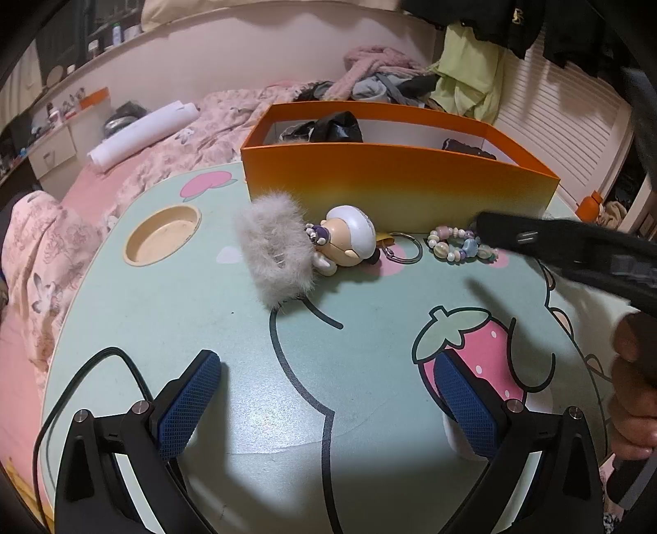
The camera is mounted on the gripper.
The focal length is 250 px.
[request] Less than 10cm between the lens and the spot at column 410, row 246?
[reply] No.
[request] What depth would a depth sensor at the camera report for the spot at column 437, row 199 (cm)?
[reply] 14.6cm.
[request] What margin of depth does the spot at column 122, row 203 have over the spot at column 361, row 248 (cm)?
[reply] 28.2cm.
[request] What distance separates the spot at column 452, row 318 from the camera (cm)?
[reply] 12.5cm.
